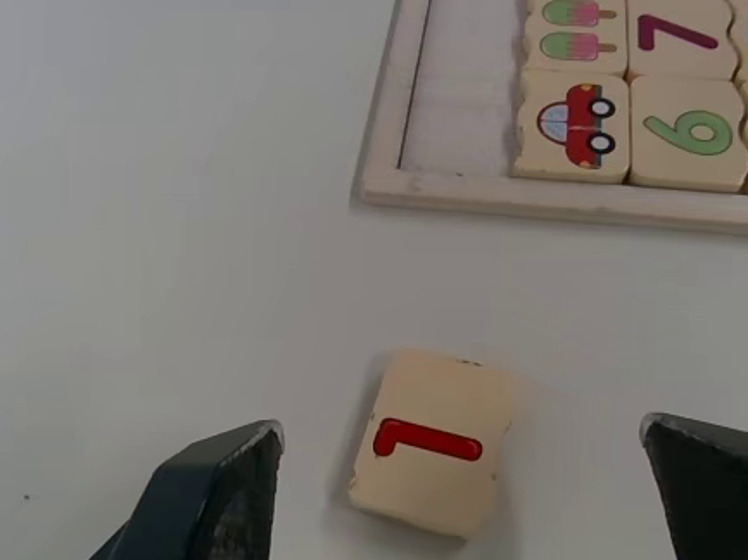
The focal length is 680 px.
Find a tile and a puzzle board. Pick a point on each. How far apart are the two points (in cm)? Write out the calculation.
Tile: pixel (686, 120), depth ≈ 16.9 cm
Puzzle board: pixel (456, 120), depth ≈ 17.4 cm
Gap across the image ≈ 5.7 cm
Depth gap = 17.4 - 16.9 = 0.5 cm
Straight-line distance = √(gap across the image² + depth gap²) = √(5.7² + 0.5²) = 5.7 cm
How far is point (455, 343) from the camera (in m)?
0.14
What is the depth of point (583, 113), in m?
0.17
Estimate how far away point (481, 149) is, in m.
0.17
